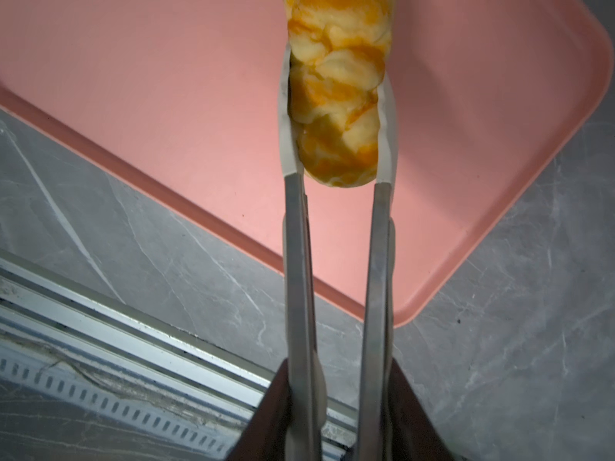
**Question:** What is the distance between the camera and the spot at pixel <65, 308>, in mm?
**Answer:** 272 millimeters

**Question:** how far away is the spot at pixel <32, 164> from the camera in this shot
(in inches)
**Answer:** 8.9 inches

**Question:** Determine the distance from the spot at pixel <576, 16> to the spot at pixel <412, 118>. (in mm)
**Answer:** 121 millimeters

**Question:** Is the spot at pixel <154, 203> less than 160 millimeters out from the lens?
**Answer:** no

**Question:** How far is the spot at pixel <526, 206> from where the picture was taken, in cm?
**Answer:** 20.4 centimeters

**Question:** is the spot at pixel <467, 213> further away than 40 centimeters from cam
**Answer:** no

